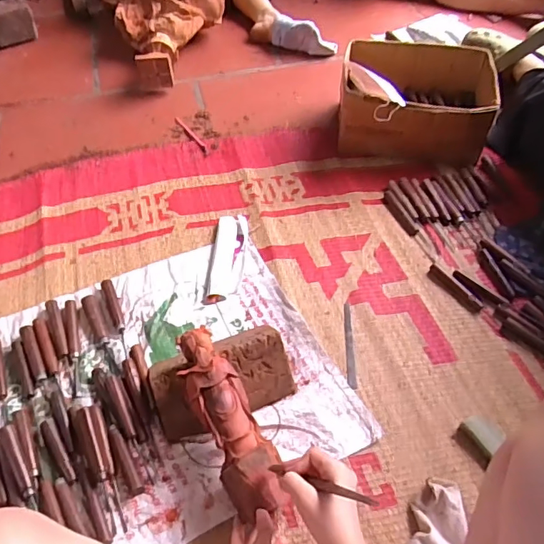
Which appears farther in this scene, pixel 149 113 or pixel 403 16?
pixel 403 16

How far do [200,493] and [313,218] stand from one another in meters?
0.564

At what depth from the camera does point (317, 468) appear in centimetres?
54.6

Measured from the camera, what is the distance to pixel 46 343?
82.3cm

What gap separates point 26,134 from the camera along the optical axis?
3.976 ft

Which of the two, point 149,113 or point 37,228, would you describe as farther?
point 149,113

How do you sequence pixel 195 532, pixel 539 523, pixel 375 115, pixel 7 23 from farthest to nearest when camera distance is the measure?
pixel 7 23, pixel 375 115, pixel 195 532, pixel 539 523

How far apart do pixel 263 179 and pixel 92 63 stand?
699 mm

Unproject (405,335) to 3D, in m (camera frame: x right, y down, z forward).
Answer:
(0.230, 0.109, 0.847)

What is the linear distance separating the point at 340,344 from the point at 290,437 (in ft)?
0.603

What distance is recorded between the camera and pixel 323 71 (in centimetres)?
134.4

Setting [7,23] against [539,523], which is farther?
[7,23]

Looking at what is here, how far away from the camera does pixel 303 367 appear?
2.632ft

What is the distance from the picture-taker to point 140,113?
4.112 feet

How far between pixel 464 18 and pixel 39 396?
1534 mm

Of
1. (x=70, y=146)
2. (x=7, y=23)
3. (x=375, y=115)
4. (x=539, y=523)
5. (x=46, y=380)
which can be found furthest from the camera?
(x=7, y=23)

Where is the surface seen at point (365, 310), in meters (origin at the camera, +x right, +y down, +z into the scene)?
(0.166, 0.069, 0.872)

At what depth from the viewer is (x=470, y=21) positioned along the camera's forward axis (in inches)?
58.68

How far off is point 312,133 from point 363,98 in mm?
187

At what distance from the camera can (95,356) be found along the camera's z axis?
820mm

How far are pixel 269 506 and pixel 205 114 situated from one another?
94.5 centimetres

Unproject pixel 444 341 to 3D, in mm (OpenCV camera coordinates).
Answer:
(294, 119, 840)

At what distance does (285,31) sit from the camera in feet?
4.560
